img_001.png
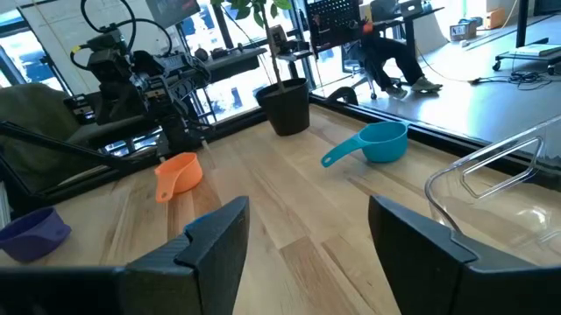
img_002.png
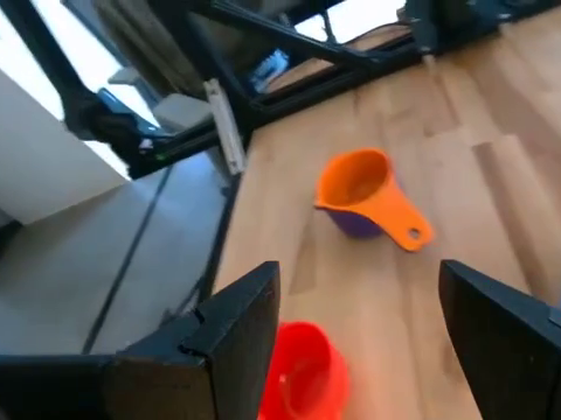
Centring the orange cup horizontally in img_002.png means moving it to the left.
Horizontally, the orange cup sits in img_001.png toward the left.
